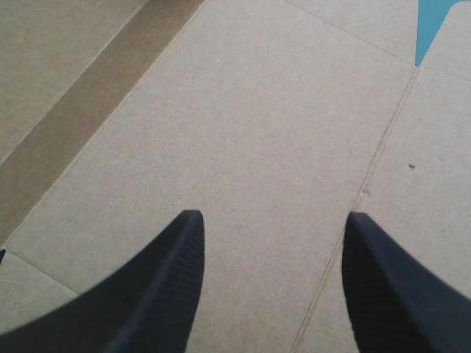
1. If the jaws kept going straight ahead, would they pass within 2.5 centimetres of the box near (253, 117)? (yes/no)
no
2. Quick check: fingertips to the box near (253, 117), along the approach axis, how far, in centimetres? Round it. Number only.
21
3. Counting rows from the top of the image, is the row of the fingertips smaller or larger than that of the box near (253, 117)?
larger
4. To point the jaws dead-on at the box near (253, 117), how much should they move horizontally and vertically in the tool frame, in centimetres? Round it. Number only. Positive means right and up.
[-1, -3]
